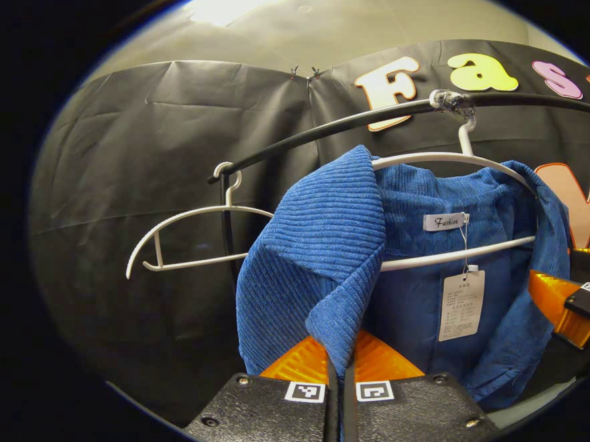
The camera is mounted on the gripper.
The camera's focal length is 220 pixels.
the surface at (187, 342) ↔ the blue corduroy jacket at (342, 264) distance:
0.569 meters
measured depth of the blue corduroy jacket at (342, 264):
0.097 meters
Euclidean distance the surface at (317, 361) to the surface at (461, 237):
0.161 meters
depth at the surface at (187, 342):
0.425 meters
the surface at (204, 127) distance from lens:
0.565 meters
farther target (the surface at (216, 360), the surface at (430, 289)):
the surface at (216, 360)
